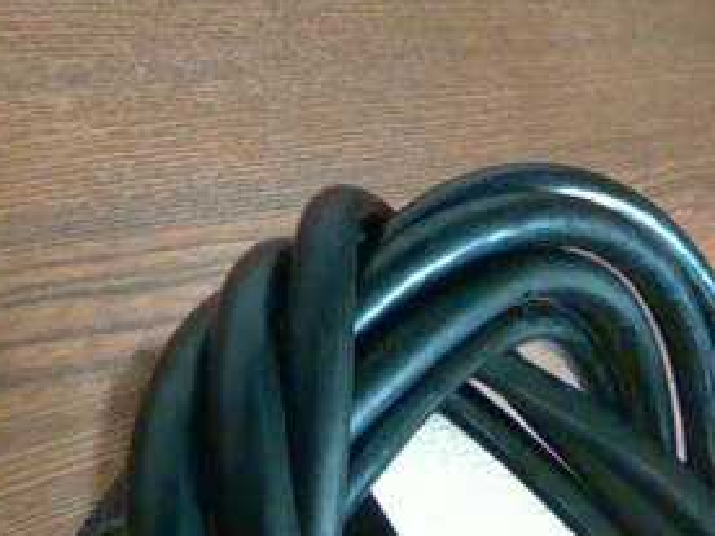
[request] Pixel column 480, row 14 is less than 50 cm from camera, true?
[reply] Yes
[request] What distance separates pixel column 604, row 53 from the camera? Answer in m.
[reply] 0.41 m, roughly.
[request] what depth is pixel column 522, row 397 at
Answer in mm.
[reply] Somewhere near 114 mm.
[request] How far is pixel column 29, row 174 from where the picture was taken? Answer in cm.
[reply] Depth: 24 cm.
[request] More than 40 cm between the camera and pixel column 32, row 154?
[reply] No
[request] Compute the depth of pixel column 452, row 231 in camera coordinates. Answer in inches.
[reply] Its depth is about 4 in.
